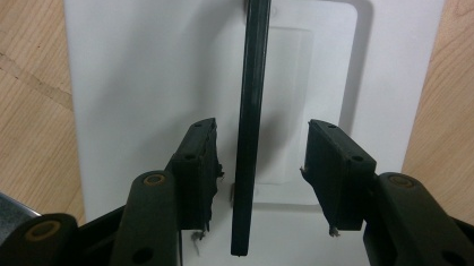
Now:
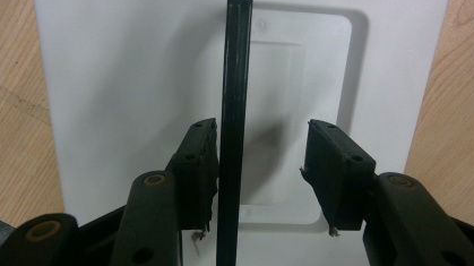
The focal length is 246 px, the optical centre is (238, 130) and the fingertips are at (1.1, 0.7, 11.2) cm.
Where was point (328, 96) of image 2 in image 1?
[334, 83]
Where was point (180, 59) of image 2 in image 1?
[195, 46]
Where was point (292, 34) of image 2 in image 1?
[301, 20]
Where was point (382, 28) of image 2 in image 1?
[386, 16]
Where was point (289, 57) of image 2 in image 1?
[298, 41]
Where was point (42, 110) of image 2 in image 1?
[60, 93]
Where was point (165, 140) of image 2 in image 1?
[175, 131]
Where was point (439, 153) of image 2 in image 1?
[439, 140]
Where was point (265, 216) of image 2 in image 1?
[270, 197]
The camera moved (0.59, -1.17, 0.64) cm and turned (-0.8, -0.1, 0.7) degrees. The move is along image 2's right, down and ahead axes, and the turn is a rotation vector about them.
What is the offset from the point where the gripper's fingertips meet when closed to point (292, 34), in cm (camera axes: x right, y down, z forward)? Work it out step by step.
Match in image 1: (301, 20)
Lens distortion: small
Without the rotation = (301, 20) rotated by (0.8, 0.1, -0.7) degrees = (300, 15)
Shift in y = 15 - 34 = -19 px
Pixels from centre = 15 - 130 = -115 px
Depth = (focal length * move down - pixels from centre * move ahead) / shift = (246 * (-1.17) - (-115) * 0.64) / (-19) = (-287.82 - (-73.6)) / (-19) = -214.22 / (-19) = 11.3 cm
Right of the camera = (x - centre x) * depth / focal length = (292 - 238) * 11.3 / 246 = 2.5 cm
Down from the camera = (y - centre y) * depth / focal length = (34 - 130) * 11.3 / 246 = -4.4 cm
From the fingertips = (right, down, depth) - fingertips = (2.5, -4.4, 11.3) - (1.1, 0.7, 11.2) = (1.4, -5.1, 0.1) cm
Would the fingertips close on that exact spot? no
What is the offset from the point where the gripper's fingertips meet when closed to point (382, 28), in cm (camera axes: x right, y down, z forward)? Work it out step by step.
Match in image 1: (386, 16)
Lens distortion: small
Without the rotation = (386, 16) rotated by (0.8, 0.1, -0.7) degrees = (386, 10)
Shift in y = 10 - 28 = -18 px
Pixels from centre = 10 - 130 = -120 px
Depth = (focal length * move down - pixels from centre * move ahead) / shift = (246 * (-1.17) - (-120) * 0.64) / (-18) = (-287.82 - (-76.8)) / (-18) = -211.02 / (-18) = 11.7 cm
Right of the camera ≈ 7.0 cm
Down from the camera ≈ -4.9 cm
From the fingertips = (right, down, depth) - fingertips = (7.0, -4.9, 11.7) - (1.1, 0.7, 11.2) = (5.9, -5.6, 0.5) cm
Would the fingertips close on that exact spot? no
